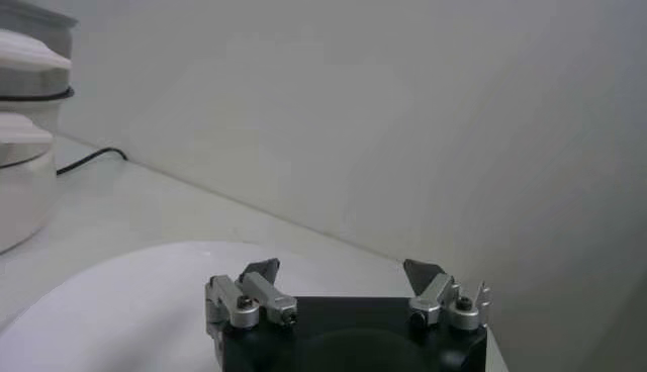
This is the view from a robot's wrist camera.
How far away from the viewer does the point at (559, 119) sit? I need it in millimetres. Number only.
464
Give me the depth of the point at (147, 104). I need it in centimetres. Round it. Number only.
59
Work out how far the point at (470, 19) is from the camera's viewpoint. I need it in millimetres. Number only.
463
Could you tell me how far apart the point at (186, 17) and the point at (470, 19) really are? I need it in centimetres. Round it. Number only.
45
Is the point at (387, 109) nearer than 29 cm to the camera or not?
no
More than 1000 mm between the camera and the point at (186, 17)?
no
